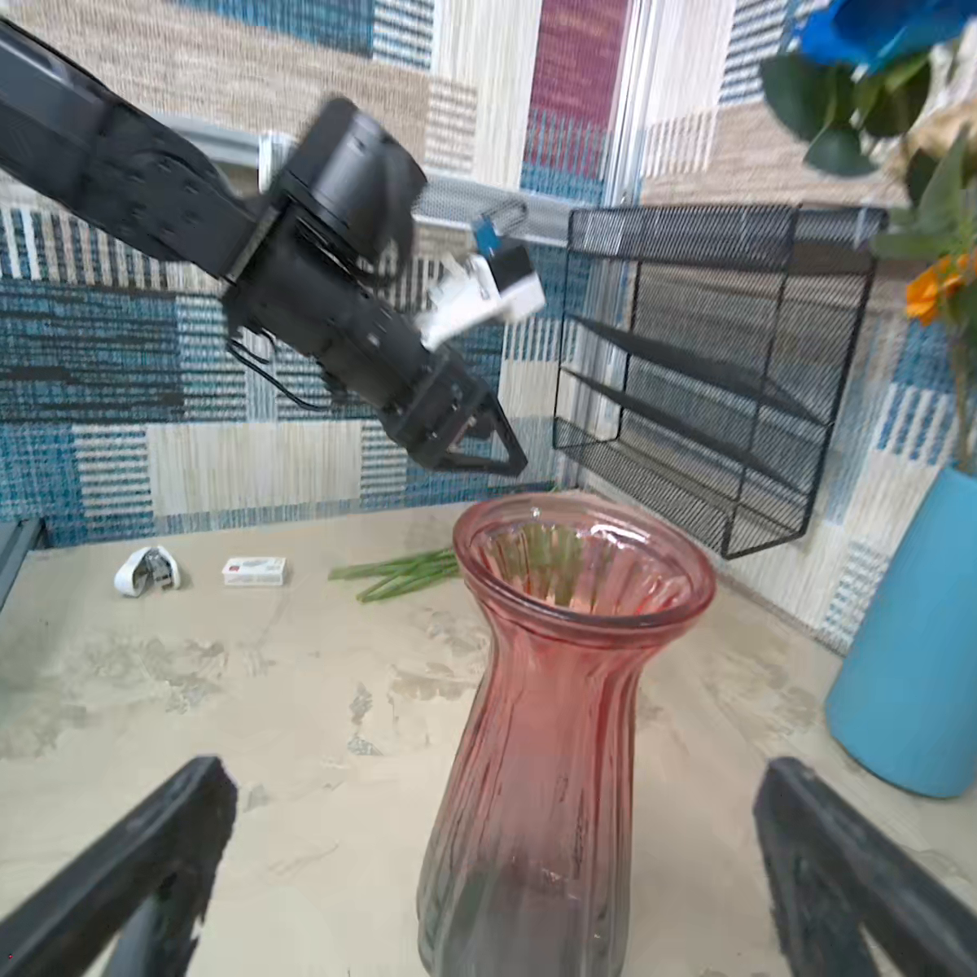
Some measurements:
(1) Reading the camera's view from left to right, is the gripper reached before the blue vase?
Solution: yes
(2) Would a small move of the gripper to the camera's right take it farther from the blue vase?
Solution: no
